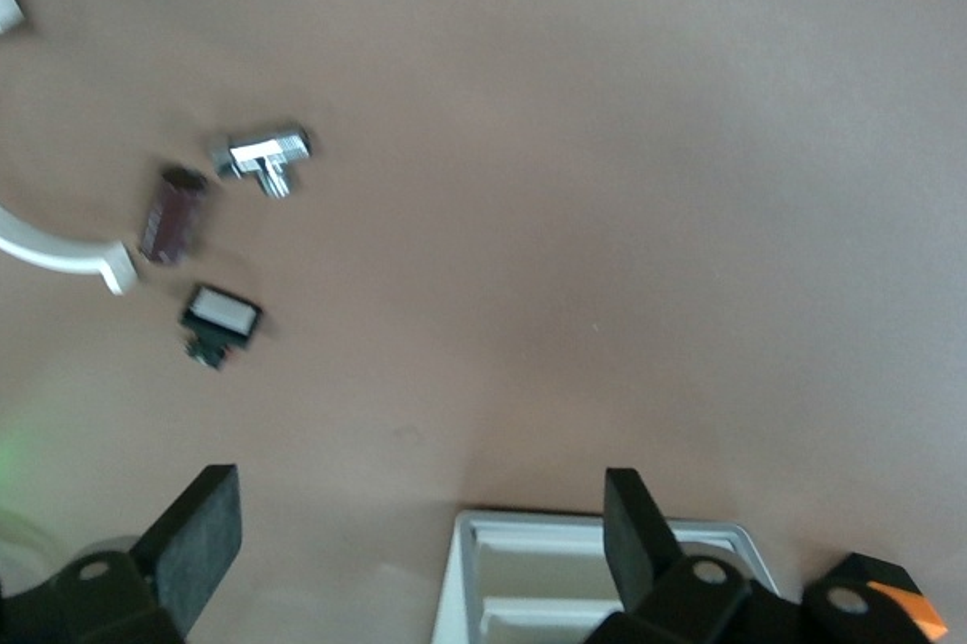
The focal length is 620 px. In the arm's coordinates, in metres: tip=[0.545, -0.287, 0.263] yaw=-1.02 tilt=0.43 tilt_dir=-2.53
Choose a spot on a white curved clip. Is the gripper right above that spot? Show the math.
White curved clip: pixel (8, 219)
Where the gripper would land: (431, 157)
Offset right in the picture ≈ -0.283 m
Offset up in the picture ≈ -0.035 m
Picture right, in the arm's axes = (cos(yaw), sin(yaw)) = (cos(-1.02), sin(-1.02)) = (0.523, -0.852)
Picture up, in the arm's axes = (-sin(yaw), cos(yaw)) = (0.852, 0.523)
Move = offset right × picture right + offset up × picture up = -0.283 × (0.523, -0.852) + (-0.035) × (0.852, 0.523) = (-0.178, 0.223) m
Goal = tip + move = (0.545, -0.287) + (-0.178, 0.223) = (0.367, -0.064) m
Distance to move = √((-0.178)² + 0.223²) = 0.285 m
Lined up (within 0.02 m)? 0.285 ≥ 0.02, so no
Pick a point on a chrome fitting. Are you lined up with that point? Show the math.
Chrome fitting: pixel (266, 160)
Where the gripper would land: (431, 157)
Offset right in the picture ≈ -0.101 m
Offset up in the picture ≈ 0.008 m
Picture right, in the arm's axes = (cos(yaw), sin(yaw)) = (cos(-1.02), sin(-1.02)) = (0.523, -0.852)
Picture up, in the arm's axes = (-sin(yaw), cos(yaw)) = (0.852, 0.523)
Move = offset right × picture right + offset up × picture up = -0.101 × (0.523, -0.852) + 0.008 × (0.852, 0.523) = (-0.046, 0.090) m
Goal = tip + move = (0.545, -0.287) + (-0.046, 0.090) = (0.499, -0.197) m
Distance to move = √((-0.046)² + 0.090²) = 0.101 m
Lined up (within 0.02 m)? 0.101 ≥ 0.02, so no
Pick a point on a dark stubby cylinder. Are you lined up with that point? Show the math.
Dark stubby cylinder: pixel (173, 213)
Where the gripper would land: (431, 157)
Offset right in the picture ≈ -0.163 m
Offset up in the picture ≈ -0.024 m
Picture right, in the arm's axes = (cos(yaw), sin(yaw)) = (cos(-1.02), sin(-1.02)) = (0.523, -0.852)
Picture up, in the arm's axes = (-sin(yaw), cos(yaw)) = (0.852, 0.523)
Move = offset right × picture right + offset up × picture up = -0.163 × (0.523, -0.852) + (-0.024) × (0.852, 0.523) = (-0.106, 0.126) m
Goal = tip + move = (0.545, -0.287) + (-0.106, 0.126) = (0.439, -0.161) m
Distance to move = √((-0.106)² + 0.126²) = 0.165 m
Lined up (within 0.02 m)? 0.165 ≥ 0.02, so no
